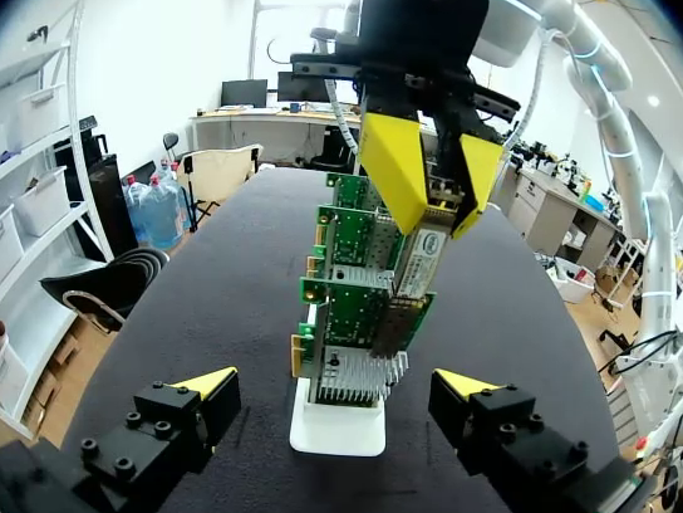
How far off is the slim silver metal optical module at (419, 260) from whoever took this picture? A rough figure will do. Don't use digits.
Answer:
one hundred two millimetres
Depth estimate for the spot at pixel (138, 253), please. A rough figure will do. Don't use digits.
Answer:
six hundred eighty-seven millimetres
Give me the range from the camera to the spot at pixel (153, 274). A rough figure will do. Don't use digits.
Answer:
six hundred twenty-eight millimetres
